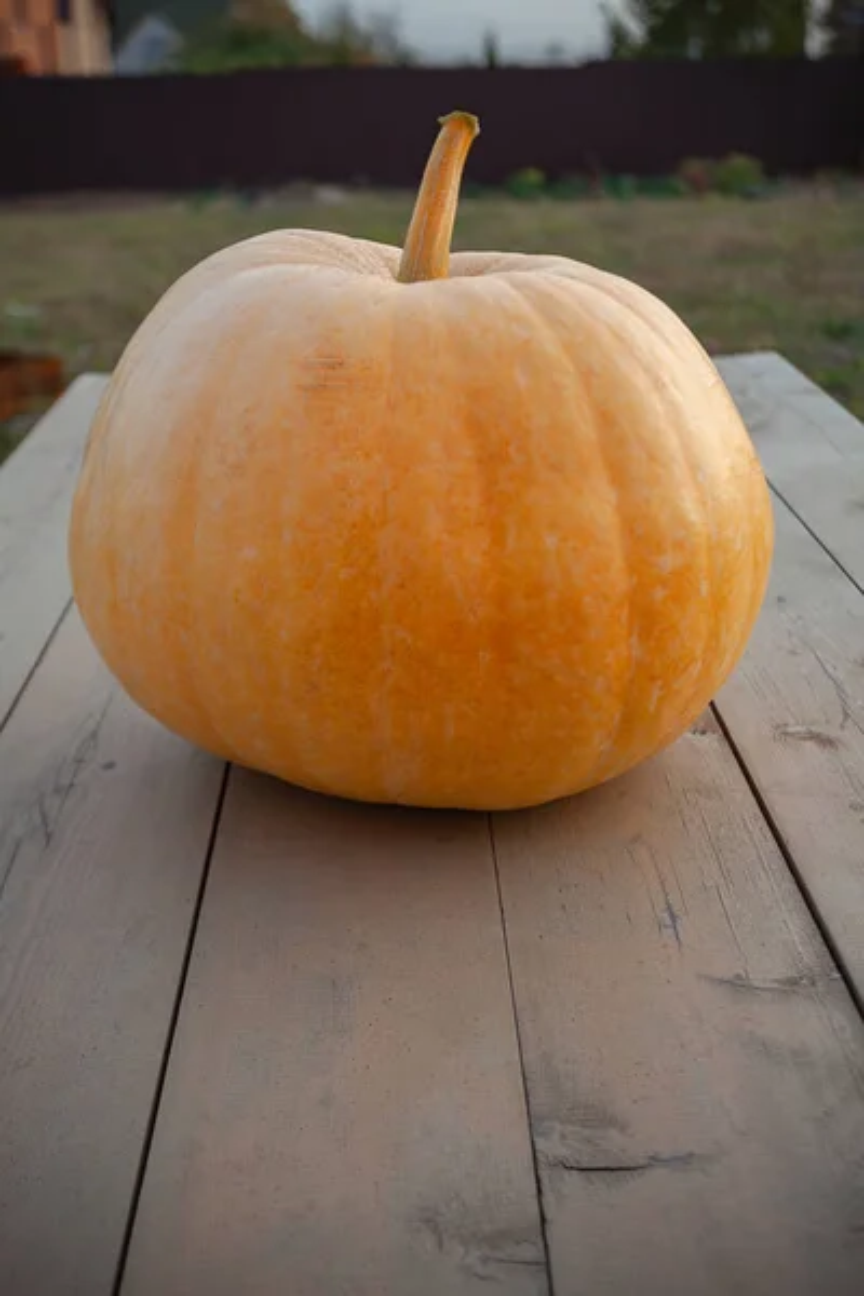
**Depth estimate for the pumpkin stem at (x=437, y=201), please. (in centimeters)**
approximately 116.8 centimeters

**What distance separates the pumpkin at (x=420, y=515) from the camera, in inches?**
approximately 42.6 inches

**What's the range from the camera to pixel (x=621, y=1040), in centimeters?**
approximately 99.8 centimeters

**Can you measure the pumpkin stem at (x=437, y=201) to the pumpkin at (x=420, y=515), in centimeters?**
approximately 18.7 centimeters

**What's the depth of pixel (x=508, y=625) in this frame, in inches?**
approximately 43.0 inches

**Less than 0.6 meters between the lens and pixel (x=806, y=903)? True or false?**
false

